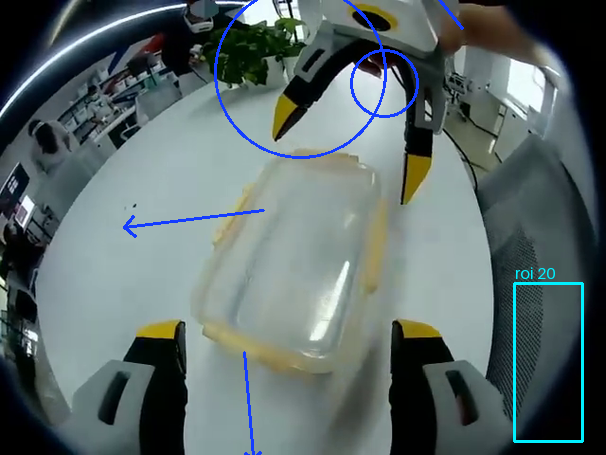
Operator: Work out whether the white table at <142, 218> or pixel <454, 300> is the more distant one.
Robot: the white table at <142, 218>
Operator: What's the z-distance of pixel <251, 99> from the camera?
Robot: 51.8 cm
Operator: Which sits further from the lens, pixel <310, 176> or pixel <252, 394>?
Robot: pixel <310, 176>
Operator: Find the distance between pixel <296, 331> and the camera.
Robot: 16.1 cm
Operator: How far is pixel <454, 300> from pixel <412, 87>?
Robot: 20.3 cm
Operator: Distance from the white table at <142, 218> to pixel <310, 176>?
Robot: 29.5 cm
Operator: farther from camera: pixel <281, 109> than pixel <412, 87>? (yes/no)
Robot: yes
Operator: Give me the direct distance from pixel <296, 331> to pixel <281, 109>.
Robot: 20.2 cm
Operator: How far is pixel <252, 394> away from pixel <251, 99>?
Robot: 68.5 cm
